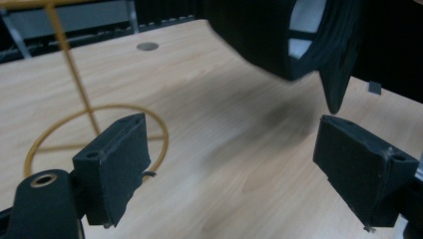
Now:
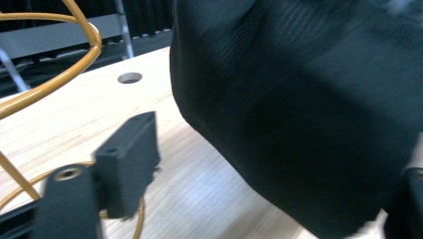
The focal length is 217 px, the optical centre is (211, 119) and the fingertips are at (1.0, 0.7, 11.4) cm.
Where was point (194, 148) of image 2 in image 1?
[206, 100]
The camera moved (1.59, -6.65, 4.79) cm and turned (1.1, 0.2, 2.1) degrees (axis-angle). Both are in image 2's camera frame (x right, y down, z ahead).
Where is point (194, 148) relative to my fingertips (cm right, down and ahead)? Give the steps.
Match in image 1: (206, 100)
Lens distortion: small
Without the rotation = (206, 100) rotated by (-1.1, -0.2, -2.1) degrees = (205, 104)
Parallax in y = 104 − 148 = -44 px
Pixels from centre = 104 − 119 = -15 px
Depth = (focal length × move down − pixels from centre × move ahead) / parallax = (217 × (-6.65) − (-15) × 4.79) / (-44) = (-1443.05 − (-71.85)) / (-44) = -1371.2 / (-44) = 31.2 cm
Right of the camera = (x − centre x) × depth / focal length = (194 − 211) × 31.2 / 217 = -2.4 cm
Down from the camera = (y − centre y) × depth / focal length = (148 − 119) × 31.2 / 217 = 4.2 cm
From the fingertips = (right, down, depth) − fingertips = (-2.4, 4.2, 31.2) − (1.0, 0.7, 11.4) = (-3.4, 3.5, 19.8) cm
If I closed now, would that point be between the fingertips? no
